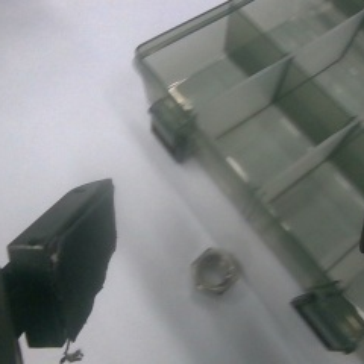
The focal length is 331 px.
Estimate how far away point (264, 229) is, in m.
0.16
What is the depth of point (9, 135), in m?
0.19
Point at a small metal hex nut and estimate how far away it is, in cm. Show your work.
Position in the image: (216, 272)
Endpoints: (196, 289), (231, 254)
Size in the image = √((231 - 196)² + (289 - 254)²) = 49 px
True size ≈ 2.5 cm
Distance from the camera = focal length · true size / size in the image = 331 · 2.5 / 49 = 16.9 cm
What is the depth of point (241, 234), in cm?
17.6
